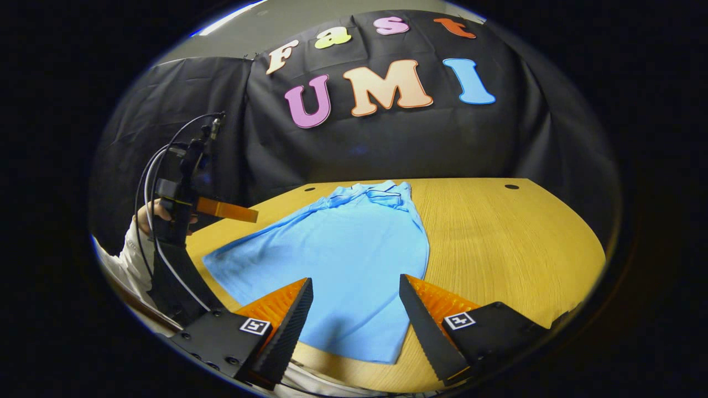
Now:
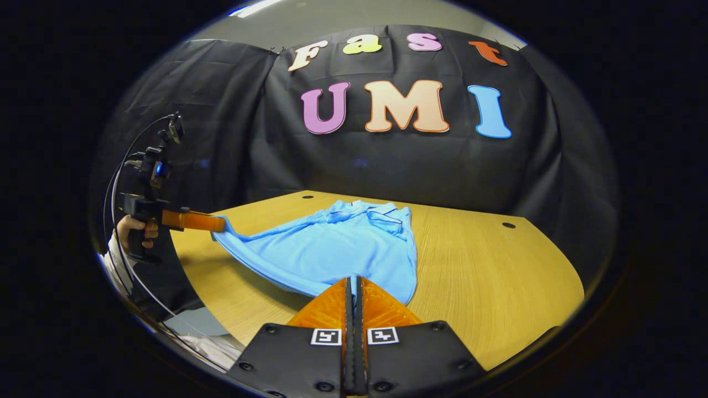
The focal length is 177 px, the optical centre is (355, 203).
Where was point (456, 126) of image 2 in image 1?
[439, 98]
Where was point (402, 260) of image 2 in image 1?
[407, 230]
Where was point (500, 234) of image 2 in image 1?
[504, 195]
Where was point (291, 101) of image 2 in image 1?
[276, 102]
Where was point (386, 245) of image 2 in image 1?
[388, 219]
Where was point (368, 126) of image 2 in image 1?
[354, 111]
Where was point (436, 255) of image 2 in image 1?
[438, 222]
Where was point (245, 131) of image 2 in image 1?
[238, 138]
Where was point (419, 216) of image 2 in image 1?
[419, 188]
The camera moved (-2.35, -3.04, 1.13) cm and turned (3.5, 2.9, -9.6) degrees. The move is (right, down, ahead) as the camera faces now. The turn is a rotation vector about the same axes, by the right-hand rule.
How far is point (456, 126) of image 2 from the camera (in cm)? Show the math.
In image 1: (439, 98)
Lens distortion: too large to triangulate
Depth ≈ 57.0 cm
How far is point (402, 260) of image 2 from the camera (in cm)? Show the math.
In image 1: (407, 230)
Lens distortion: too large to triangulate
Depth ≈ 31.1 cm
